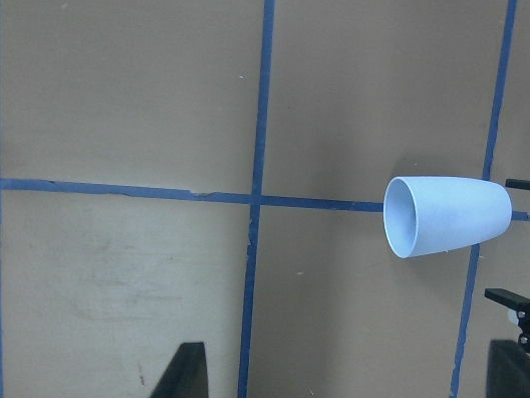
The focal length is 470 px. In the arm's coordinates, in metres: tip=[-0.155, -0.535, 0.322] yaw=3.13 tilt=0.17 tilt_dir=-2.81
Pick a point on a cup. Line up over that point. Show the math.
Cup: at (435, 214)
Where the gripper would land: (281, 230)
Gap right in the image: about 0.131 m
Gap up in the image: about 0.020 m
Image right, in the arm's axes = (cos(yaw), sin(yaw)) = (cos(3.13), sin(3.13)) = (-1.000, 0.012)
Image up, in the arm's axes = (-sin(yaw), cos(yaw)) = (-0.012, -1.000)
Move = gap right * image right + gap up * image up = 0.131 * (-1.000, 0.012) + 0.020 * (-0.012, -1.000) = (-0.131, -0.018) m
Target = tip + move = (-0.155, -0.535) + (-0.131, -0.018) = (-0.286, -0.553) m
Distance to move = sqrt((-0.131)^2 + (-0.018)^2) = 0.132 m
Lined up to begin with (within 0.02 m)? 0.132 >= 0.02, so no
